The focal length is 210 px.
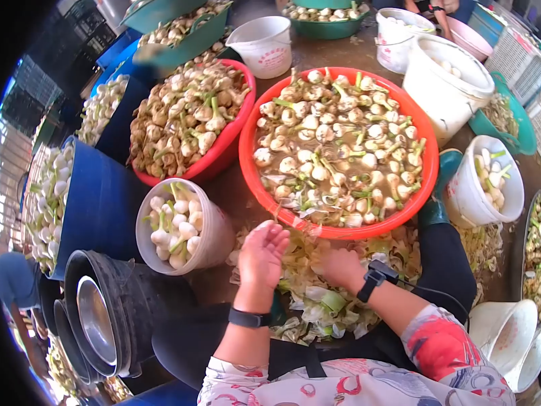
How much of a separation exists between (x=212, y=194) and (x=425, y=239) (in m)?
0.723

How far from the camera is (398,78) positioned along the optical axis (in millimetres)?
803

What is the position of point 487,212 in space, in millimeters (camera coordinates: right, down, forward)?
(573, 24, 327)

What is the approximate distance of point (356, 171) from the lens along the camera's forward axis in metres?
0.535

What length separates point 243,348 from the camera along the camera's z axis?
244mm

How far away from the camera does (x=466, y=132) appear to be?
600 mm

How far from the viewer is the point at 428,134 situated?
47.9 cm

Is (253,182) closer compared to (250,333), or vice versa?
(250,333)

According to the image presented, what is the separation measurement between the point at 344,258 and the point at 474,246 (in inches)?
23.39

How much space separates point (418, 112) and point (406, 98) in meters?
0.064

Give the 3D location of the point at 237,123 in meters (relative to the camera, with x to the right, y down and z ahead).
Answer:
(-0.104, -0.239, 0.596)

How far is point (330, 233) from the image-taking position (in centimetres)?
46.3

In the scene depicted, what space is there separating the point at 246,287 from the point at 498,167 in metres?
0.817

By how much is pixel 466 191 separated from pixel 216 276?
917 millimetres

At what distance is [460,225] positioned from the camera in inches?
19.81

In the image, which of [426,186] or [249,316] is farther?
[426,186]

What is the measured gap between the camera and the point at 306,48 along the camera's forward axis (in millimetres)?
990

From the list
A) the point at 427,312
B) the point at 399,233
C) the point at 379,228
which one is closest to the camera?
the point at 427,312

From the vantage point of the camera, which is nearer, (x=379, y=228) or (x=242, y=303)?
(x=242, y=303)

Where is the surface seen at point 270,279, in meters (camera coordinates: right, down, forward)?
(-0.002, 0.116, 0.305)

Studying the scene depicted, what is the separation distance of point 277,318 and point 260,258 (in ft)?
1.098

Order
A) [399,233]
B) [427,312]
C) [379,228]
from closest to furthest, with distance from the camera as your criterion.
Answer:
1. [427,312]
2. [379,228]
3. [399,233]

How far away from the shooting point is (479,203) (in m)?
0.343
